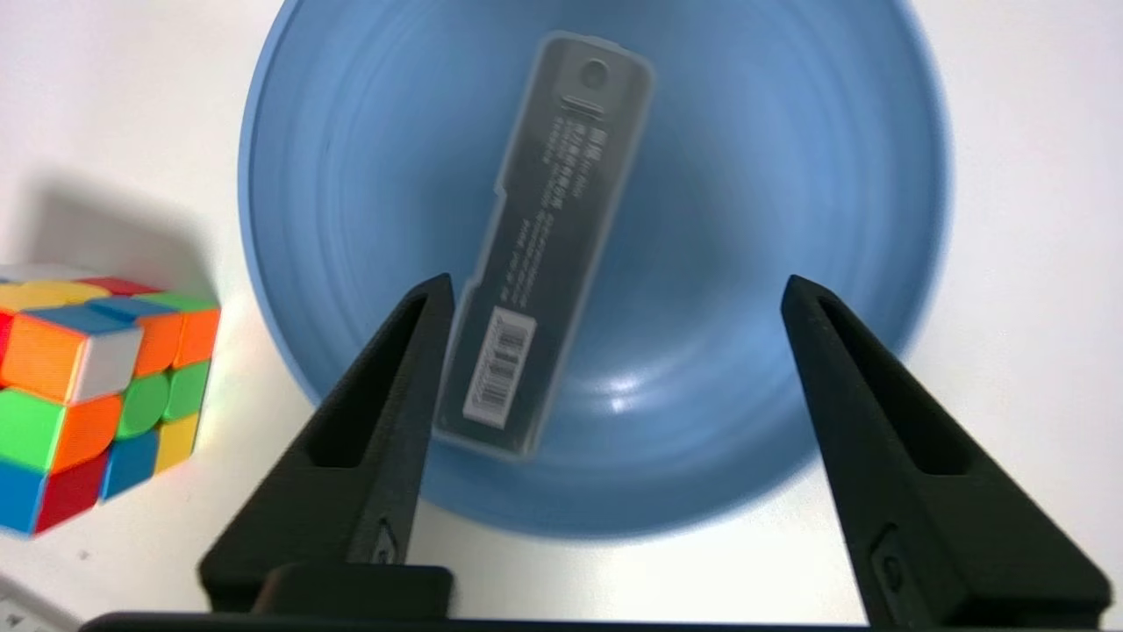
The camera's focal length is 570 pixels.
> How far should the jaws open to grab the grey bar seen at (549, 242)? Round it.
I'd say 3 centimetres.
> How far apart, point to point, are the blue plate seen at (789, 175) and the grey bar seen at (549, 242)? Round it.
Around 8 centimetres.
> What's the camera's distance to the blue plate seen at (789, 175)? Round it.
Estimated at 18 centimetres.
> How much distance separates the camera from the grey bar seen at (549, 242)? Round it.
I'd estimate 17 centimetres.
